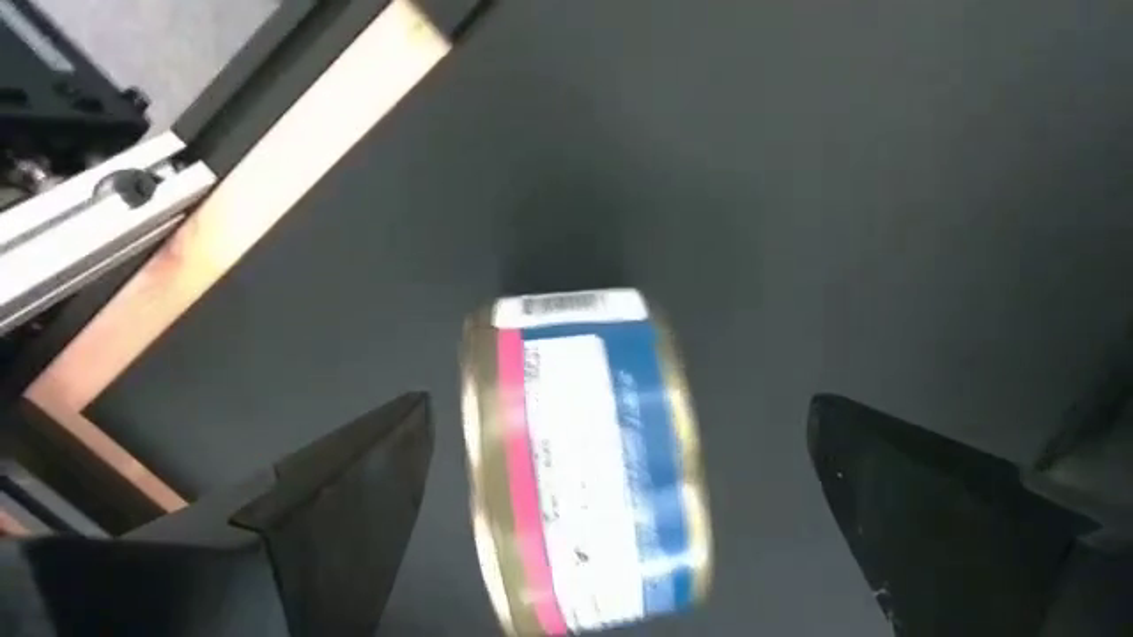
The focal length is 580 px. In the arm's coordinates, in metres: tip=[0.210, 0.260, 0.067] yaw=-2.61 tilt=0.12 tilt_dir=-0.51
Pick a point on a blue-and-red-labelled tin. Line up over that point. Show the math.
Blue-and-red-labelled tin: at (592, 524)
Going straight down, the gripper lands at: (624, 416)
Error right in the picture: about -0.006 m
Error up in the picture: about -0.018 m
Picture right, in the arm's axes = (cos(yaw), sin(yaw)) = (cos(-2.61), sin(-2.61)) = (-0.862, -0.507)
Picture up, in the arm's axes = (-sin(yaw), cos(yaw)) = (0.507, -0.862)
Move = error right * picture right + error up * picture up = -0.006 * (-0.862, -0.507) + (-0.018) * (0.507, -0.862) = (-0.004, 0.019) m
Target = tip + move = (0.210, 0.260) + (-0.004, 0.019) = (0.206, 0.279) m
Length of the move = sqrt((-0.004)^2 + 0.019^2) = 0.019 m
Lined up before the move (within 0.02 m)? 0.019 < 0.02, so yes
